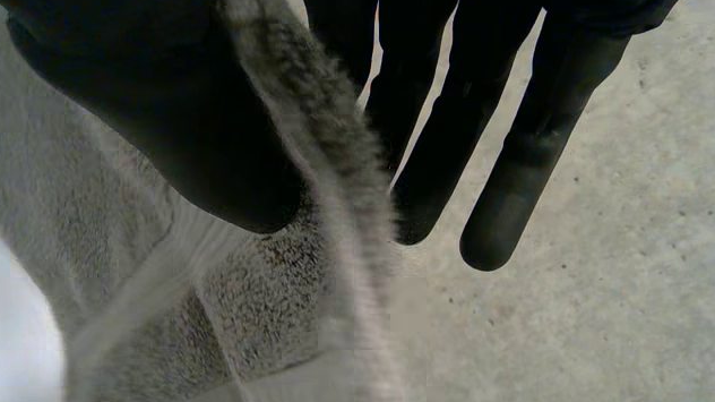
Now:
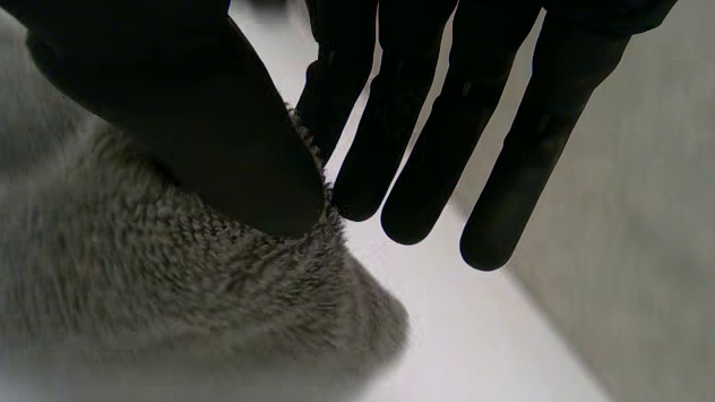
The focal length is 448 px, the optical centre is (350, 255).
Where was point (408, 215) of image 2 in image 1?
moved
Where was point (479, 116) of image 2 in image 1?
on the gripper
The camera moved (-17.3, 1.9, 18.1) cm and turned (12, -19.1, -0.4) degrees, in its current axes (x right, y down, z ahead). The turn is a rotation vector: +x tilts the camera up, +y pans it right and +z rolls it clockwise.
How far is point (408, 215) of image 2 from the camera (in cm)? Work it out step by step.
Match in image 1: it moved, so can't triangulate
Depth ≈ 14.3 cm
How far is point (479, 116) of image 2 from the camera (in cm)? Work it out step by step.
Match in image 1: it moves with the camera, so can't triangulate
Depth ≈ 13.6 cm
